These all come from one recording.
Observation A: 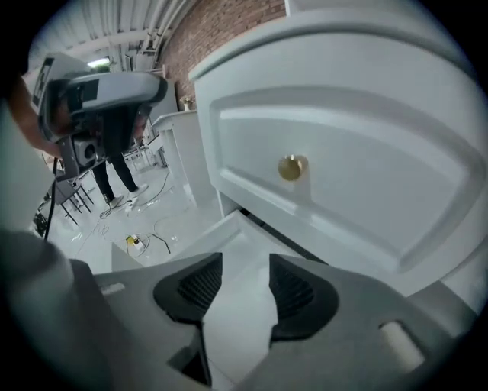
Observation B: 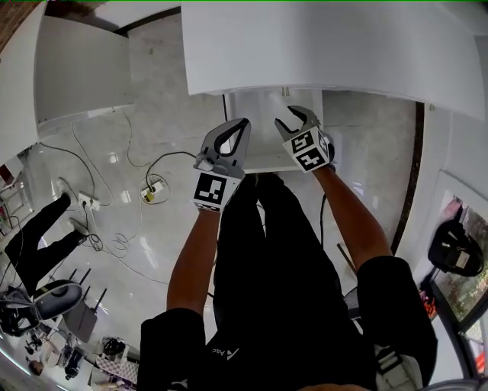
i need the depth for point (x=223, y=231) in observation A 13.3 inches.
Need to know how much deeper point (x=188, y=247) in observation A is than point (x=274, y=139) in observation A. 5.5 inches.
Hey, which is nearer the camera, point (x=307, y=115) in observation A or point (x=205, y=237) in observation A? Point (x=307, y=115) in observation A.
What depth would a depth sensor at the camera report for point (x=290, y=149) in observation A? 4.7 inches.
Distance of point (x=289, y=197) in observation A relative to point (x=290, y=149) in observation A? 2.3 inches.
